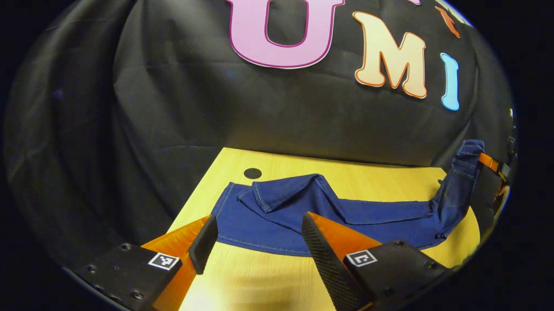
1. How far is pixel column 207, row 190 from where the picture was taken? I need it in metres.
approx. 0.412 metres
2. closest to cam between pixel column 220, row 32 and pixel column 184, row 63?
pixel column 220, row 32
3. From where this photo was taken, how far away is pixel column 266, row 44? I need it in metres.
approx. 0.354 metres
4. Pixel column 295, row 225 and pixel column 218, row 69: which is further from the camera?
pixel column 218, row 69
5. What's the depth to pixel column 299, row 48? I need it in metres.
approx. 0.357 metres
6. Give the 3D distance separating pixel column 184, row 63 and pixel column 299, row 48. I need it in metres.
approx. 0.323 metres
7. Please estimate how far pixel column 218, row 69 lies from pixel column 220, row 32. I need it in metres.
approx. 0.124 metres
